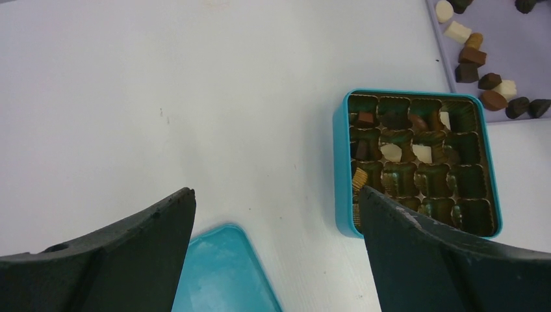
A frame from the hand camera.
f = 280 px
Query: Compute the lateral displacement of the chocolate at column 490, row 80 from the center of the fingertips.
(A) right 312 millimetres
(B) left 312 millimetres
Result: (A)
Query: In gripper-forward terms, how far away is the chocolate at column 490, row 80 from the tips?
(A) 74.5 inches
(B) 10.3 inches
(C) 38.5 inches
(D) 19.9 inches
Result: (B)
